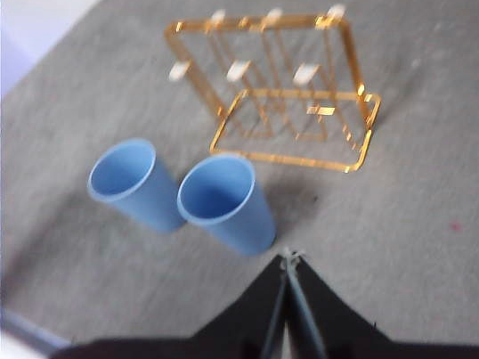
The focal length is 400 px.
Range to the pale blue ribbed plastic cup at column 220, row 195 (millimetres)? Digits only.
460
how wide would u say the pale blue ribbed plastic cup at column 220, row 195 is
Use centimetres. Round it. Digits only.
8
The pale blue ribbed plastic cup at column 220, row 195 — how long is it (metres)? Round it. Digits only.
0.11
